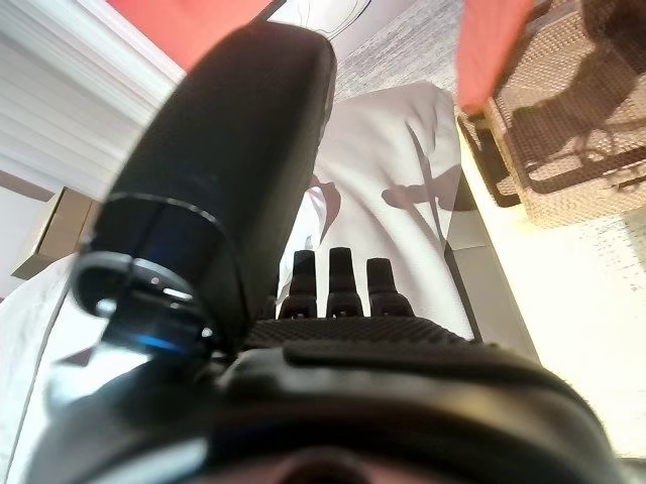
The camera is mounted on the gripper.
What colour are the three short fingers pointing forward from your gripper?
They are black.
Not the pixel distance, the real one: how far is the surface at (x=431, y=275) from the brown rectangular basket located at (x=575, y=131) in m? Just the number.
0.399
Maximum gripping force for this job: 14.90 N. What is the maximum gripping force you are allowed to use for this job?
14.90 N
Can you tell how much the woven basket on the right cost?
No, I can't tell its price from the photo.
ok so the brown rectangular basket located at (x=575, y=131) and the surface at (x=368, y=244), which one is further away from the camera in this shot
brown rectangular basket located at (x=575, y=131)
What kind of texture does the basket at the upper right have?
A woven, wicker-like texture
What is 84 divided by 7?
12
